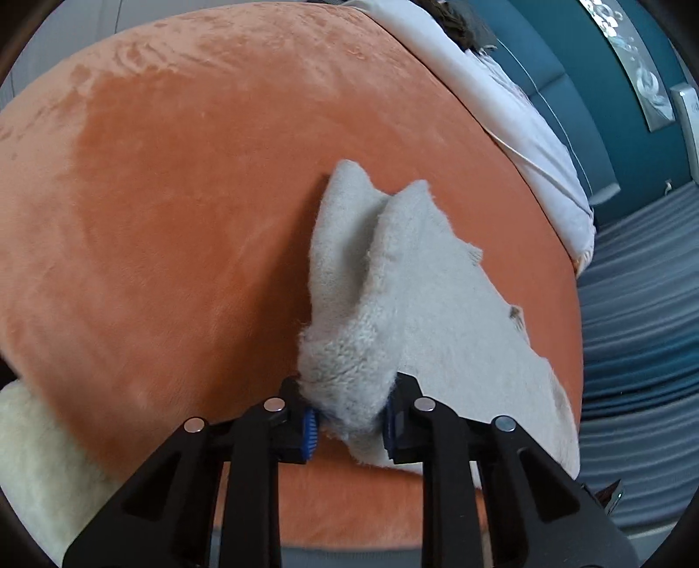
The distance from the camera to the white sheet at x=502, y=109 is 66 centimetres.
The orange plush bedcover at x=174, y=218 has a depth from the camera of 14 centimetres.
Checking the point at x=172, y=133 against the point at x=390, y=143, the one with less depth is the point at x=172, y=133.
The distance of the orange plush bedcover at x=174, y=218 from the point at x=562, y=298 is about 110 centimetres.
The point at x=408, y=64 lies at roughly 52 centimetres from the camera.
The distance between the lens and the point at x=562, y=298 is 77 centimetres.
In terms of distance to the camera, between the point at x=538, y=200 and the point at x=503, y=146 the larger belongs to the point at x=538, y=200.
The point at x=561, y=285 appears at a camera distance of 80 centimetres.
